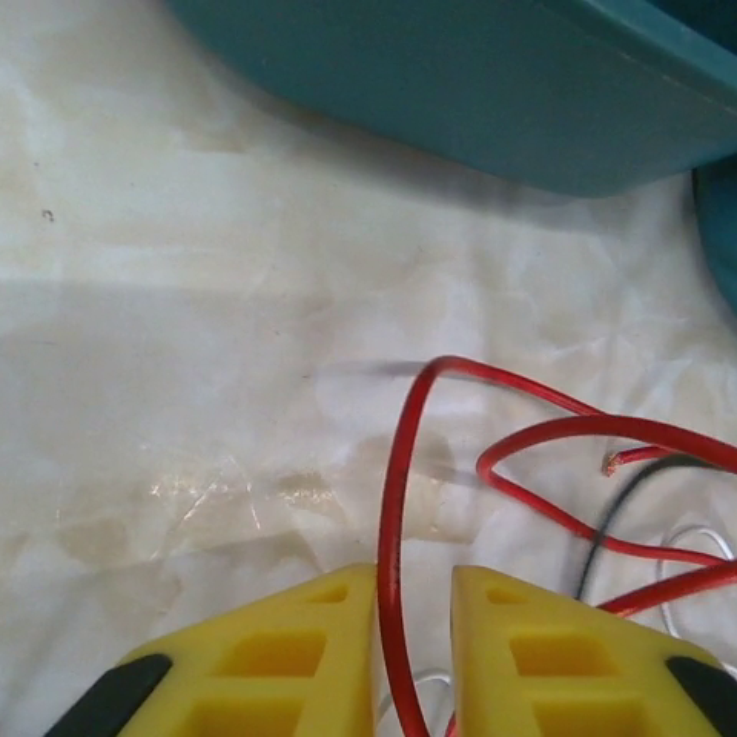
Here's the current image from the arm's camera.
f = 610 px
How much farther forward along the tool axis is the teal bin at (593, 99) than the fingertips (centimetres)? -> about 3.9 cm
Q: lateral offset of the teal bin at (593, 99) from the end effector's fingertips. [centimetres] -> right: 2.8 cm
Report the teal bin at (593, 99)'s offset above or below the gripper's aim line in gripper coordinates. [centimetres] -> up: 6.9 cm
